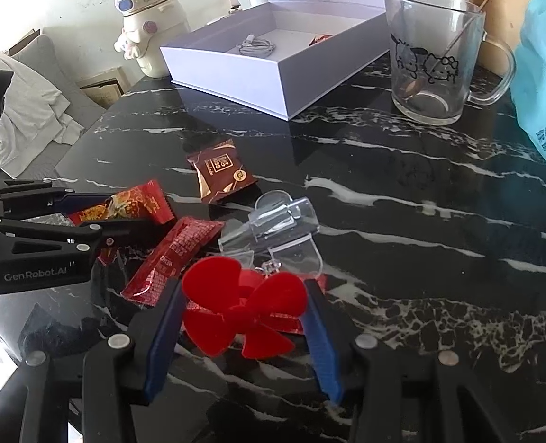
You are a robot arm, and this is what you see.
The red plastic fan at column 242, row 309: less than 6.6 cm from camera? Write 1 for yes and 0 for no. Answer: 0
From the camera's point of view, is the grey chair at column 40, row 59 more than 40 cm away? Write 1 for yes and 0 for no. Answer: 1
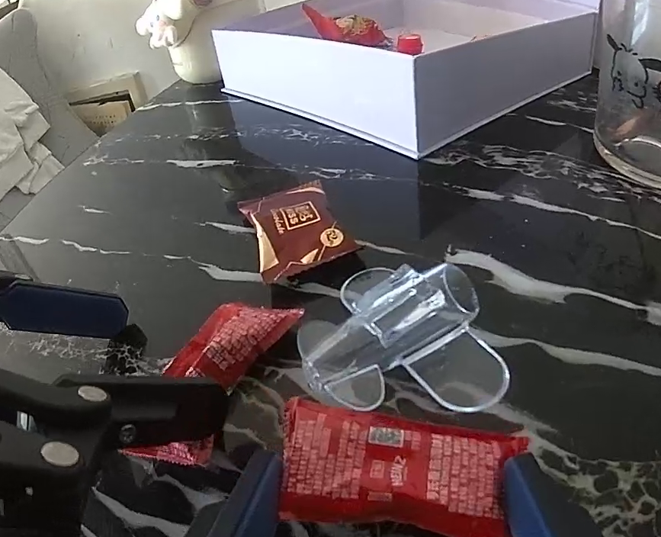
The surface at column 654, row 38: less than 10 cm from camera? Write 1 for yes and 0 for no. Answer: 0
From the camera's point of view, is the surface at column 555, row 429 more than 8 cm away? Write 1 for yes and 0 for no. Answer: 1
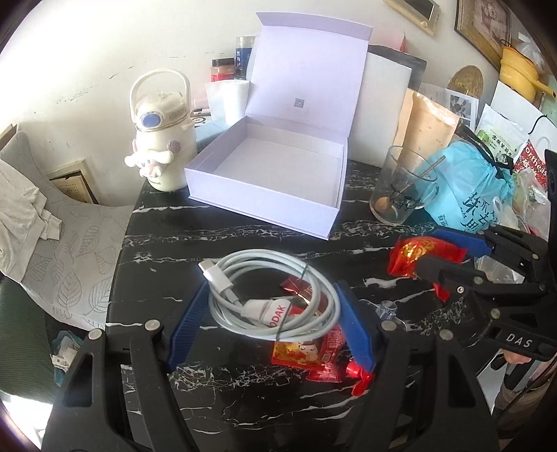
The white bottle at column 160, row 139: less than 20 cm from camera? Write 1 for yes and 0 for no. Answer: 0
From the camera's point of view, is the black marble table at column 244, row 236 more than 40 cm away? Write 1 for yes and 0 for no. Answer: 0
